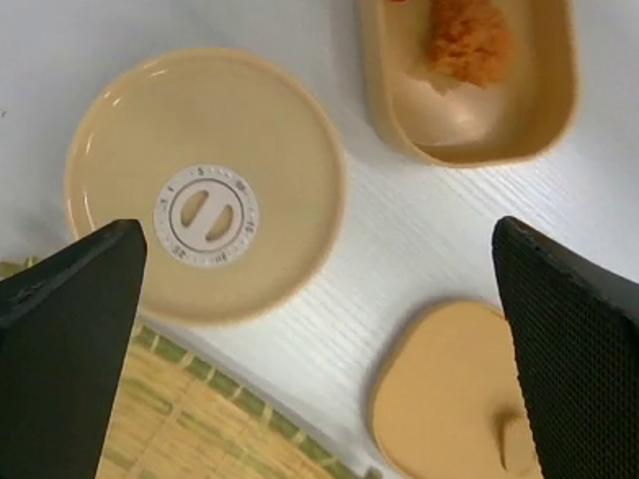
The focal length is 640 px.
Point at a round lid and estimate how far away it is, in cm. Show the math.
Position in the image: (205, 144)
Edge pixels: (117, 81), (300, 285)
Size in pixels = √((300 - 117)² + (285 - 81)²) = 274 px
True size ≈ 11.0 cm
Depth = focal length · true size / size in pixels = 640 · 11.0 / 274 = 25.7 cm
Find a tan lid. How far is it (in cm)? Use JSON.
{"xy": [448, 412], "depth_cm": 34.3}
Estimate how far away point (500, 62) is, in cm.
31.6
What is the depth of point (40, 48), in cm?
31.2
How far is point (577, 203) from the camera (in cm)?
36.1
